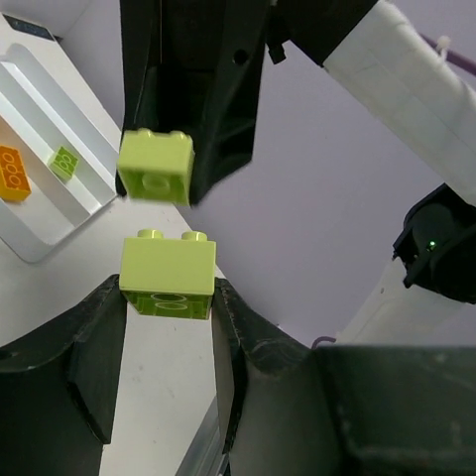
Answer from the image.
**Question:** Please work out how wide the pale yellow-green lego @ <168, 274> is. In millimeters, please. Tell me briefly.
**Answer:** Probably around 31 mm.

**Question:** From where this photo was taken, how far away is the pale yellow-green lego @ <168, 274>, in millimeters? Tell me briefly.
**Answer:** Its depth is about 129 mm.

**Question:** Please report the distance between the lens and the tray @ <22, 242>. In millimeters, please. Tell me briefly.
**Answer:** It's 403 mm away.

